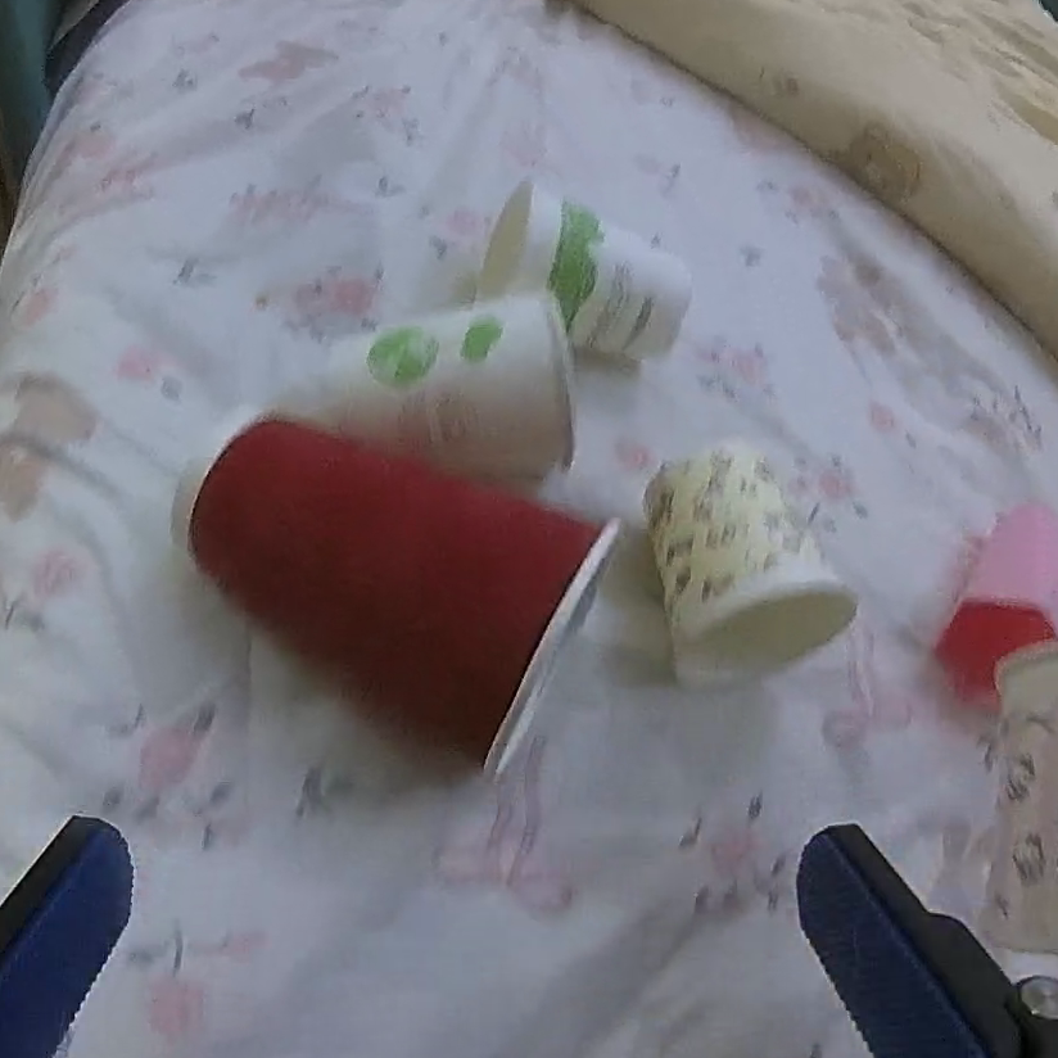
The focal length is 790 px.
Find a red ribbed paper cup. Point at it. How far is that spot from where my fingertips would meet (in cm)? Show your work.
Where the fingertips would meet: pixel (461, 808), depth ≈ 13.1 cm
Red ribbed paper cup: pixel (439, 592), depth ≈ 21.0 cm
Forward = object depth − fingertip depth = 21.0 − 13.1 = 7.9 cm
Right of the fingertips ≈ -0.6 cm
Down from the fingertips ≈ -3.7 cm
Distance = √(forward² + right² + down²) = √(7.9² + (-0.6)² + (-3.7)²) = 8.7 cm
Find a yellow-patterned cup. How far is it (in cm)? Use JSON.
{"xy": [753, 597], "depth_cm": 23.9}
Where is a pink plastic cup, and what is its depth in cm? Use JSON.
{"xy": [1017, 597], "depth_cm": 26.8}
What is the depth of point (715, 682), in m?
0.288
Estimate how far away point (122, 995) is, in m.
0.200
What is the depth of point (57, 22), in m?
0.355
